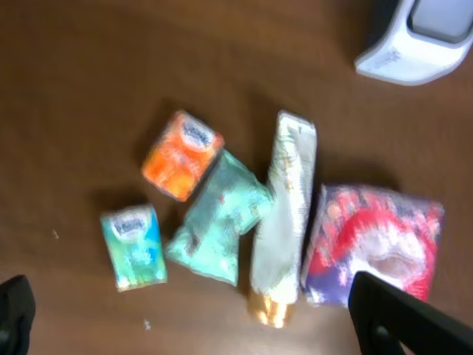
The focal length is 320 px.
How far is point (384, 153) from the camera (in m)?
0.387
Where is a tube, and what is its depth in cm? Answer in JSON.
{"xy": [282, 230], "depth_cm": 32.7}
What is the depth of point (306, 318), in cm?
38.5
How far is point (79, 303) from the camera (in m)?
0.338
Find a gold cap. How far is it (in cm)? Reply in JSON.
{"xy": [273, 312], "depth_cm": 33.3}
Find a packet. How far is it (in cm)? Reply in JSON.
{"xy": [128, 225], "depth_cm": 31.2}
